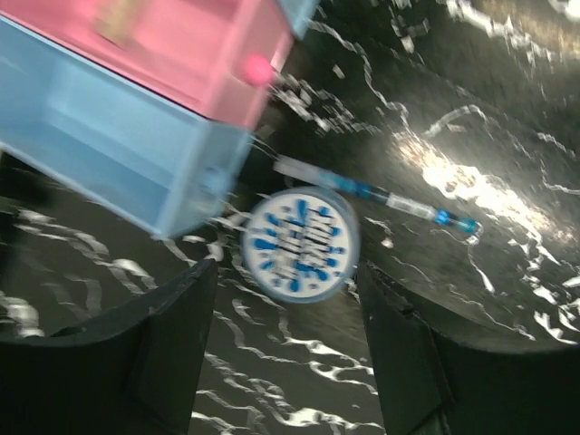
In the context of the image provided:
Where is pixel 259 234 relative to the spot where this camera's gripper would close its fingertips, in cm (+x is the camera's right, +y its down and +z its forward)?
(-1.6, -1.2, 5.0)

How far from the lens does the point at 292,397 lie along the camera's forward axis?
28.4cm

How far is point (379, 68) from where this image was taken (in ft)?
0.790

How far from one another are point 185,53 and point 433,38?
0.575 ft

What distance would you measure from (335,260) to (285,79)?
0.462ft

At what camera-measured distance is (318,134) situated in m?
0.254

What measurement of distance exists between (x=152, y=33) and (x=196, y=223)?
0.487 ft

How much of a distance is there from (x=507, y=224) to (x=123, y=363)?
0.249 meters

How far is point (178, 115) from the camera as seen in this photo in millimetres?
267

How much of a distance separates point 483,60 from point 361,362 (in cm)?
22.9

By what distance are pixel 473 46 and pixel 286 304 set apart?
222 mm

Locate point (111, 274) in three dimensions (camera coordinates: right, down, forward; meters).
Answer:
(-0.154, 0.046, 0.300)

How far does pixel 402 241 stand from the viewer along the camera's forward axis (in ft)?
0.828

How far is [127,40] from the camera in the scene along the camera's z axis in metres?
0.267

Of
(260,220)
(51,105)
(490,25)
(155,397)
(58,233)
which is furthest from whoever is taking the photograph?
(58,233)

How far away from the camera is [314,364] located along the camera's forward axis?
0.908ft

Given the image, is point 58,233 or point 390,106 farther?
point 58,233

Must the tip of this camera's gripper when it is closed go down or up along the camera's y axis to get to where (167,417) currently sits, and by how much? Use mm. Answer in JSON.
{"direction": "down", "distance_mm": 32}

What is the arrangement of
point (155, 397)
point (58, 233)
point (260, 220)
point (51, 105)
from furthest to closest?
1. point (58, 233)
2. point (51, 105)
3. point (260, 220)
4. point (155, 397)

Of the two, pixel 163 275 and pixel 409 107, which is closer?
pixel 409 107

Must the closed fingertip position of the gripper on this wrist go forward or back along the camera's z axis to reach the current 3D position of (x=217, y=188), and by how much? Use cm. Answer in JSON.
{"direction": "forward", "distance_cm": 7.9}

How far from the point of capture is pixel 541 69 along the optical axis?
223 mm

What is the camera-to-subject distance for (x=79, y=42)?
0.274 meters

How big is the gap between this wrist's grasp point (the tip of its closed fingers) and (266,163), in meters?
0.131

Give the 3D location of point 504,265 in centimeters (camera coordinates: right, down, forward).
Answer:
(14.7, 3.1, 24.2)

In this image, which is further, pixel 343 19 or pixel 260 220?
pixel 343 19

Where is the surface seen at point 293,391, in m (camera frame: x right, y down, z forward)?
(0.002, 0.137, 0.283)
